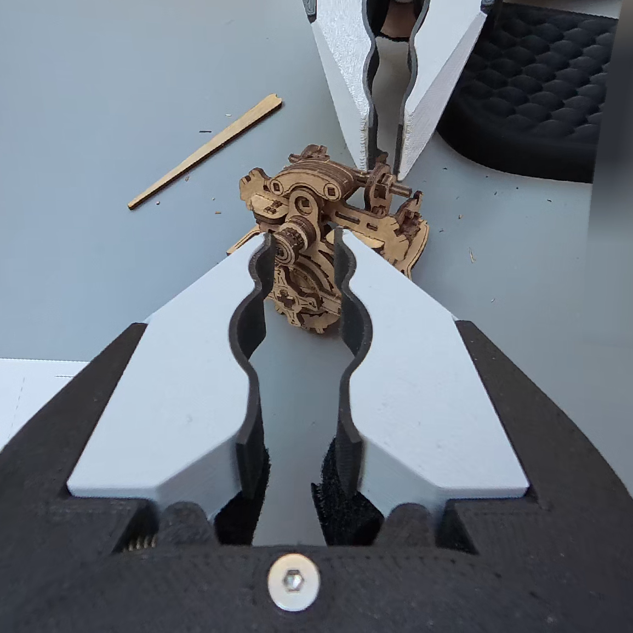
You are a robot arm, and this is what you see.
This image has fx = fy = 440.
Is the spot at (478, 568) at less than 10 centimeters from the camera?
yes
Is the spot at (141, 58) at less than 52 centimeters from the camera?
yes
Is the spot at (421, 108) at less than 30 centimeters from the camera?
yes
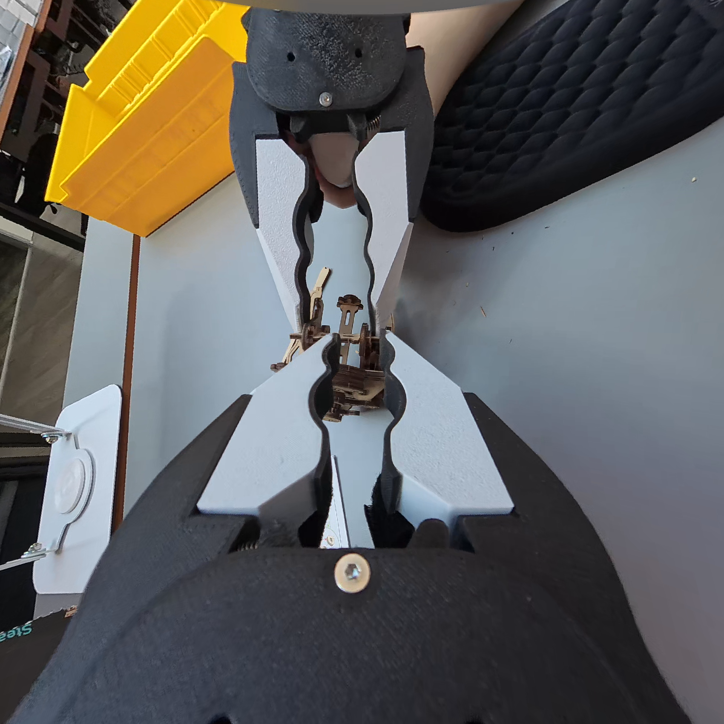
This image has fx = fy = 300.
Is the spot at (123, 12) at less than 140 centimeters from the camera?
no
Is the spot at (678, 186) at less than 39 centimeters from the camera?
yes
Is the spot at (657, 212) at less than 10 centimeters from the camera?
no
